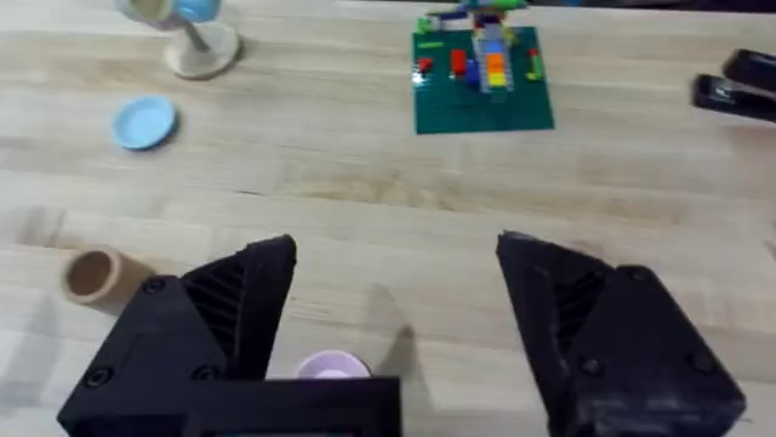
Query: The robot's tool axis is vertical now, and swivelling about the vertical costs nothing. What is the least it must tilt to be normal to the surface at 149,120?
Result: 3 deg
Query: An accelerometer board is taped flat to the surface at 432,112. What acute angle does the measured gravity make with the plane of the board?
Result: 88 deg
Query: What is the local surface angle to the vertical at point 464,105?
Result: 89 deg
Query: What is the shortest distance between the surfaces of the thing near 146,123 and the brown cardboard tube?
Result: 5.8 in
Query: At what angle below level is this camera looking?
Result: 65 deg
